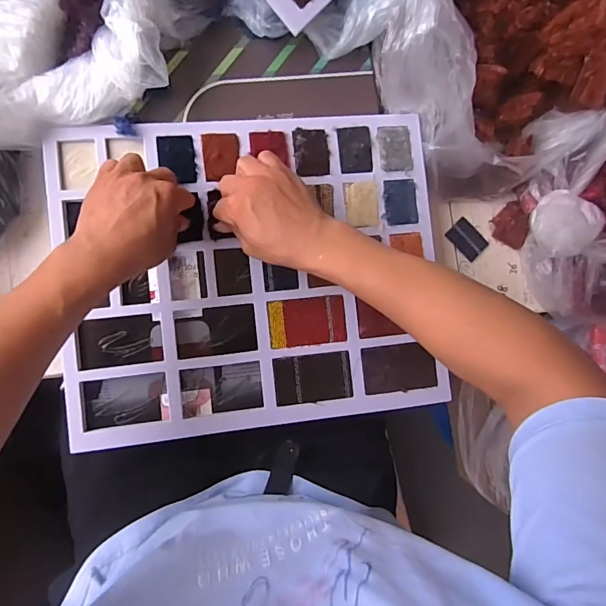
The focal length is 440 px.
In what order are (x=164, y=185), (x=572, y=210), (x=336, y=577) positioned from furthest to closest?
(x=572, y=210), (x=164, y=185), (x=336, y=577)

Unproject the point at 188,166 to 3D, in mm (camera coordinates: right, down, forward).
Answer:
(-128, -153, 495)

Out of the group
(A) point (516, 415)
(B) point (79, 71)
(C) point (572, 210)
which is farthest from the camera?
(C) point (572, 210)

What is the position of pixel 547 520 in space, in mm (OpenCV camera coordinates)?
(150, 133, 270)

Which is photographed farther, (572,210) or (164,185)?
(572,210)

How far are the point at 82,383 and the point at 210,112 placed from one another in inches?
13.40

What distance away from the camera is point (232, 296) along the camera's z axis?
1.654 feet

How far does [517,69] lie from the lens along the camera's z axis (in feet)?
1.724

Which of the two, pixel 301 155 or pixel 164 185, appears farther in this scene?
pixel 301 155

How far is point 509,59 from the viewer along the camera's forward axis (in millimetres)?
530

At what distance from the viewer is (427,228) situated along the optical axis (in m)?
0.535

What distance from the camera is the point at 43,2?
0.451m

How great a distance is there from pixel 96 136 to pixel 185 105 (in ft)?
0.344

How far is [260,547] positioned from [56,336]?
248 millimetres

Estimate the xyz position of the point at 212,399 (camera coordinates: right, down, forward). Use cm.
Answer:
(-10.2, 10.9, 50.1)

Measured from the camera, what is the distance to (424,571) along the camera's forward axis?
0.961 feet

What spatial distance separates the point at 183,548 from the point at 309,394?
0.643ft

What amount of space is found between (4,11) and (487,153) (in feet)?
1.809

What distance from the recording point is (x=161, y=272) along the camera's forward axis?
486mm

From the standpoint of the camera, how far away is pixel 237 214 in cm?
41.8

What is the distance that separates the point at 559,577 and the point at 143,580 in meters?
0.312

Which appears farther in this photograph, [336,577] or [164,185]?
[164,185]

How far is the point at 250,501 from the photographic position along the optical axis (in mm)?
451
